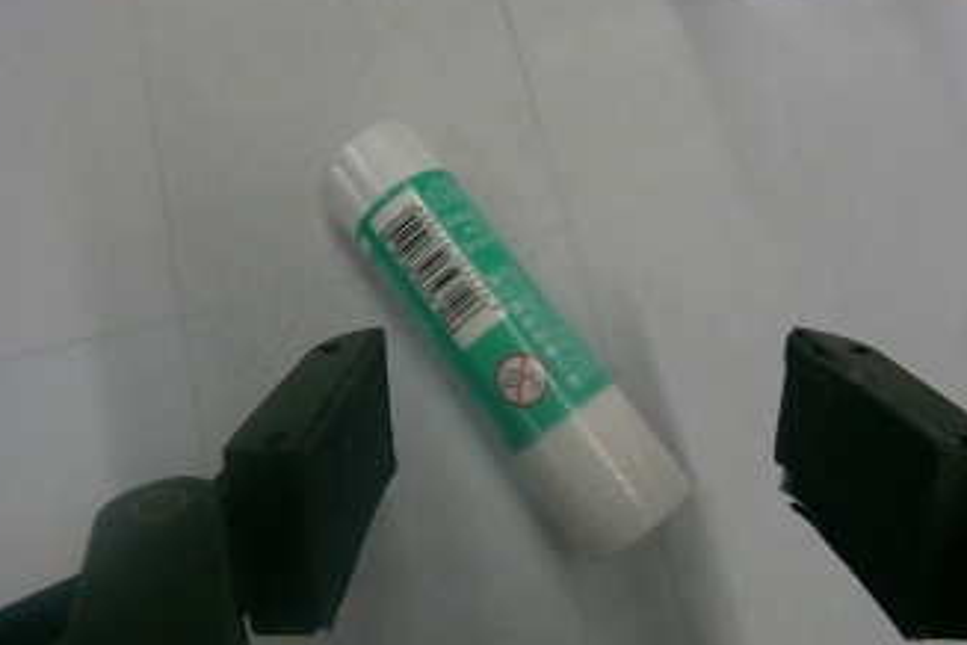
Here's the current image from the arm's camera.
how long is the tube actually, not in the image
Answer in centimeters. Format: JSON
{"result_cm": 9.6}
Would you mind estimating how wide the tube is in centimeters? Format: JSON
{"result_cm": 2.2}
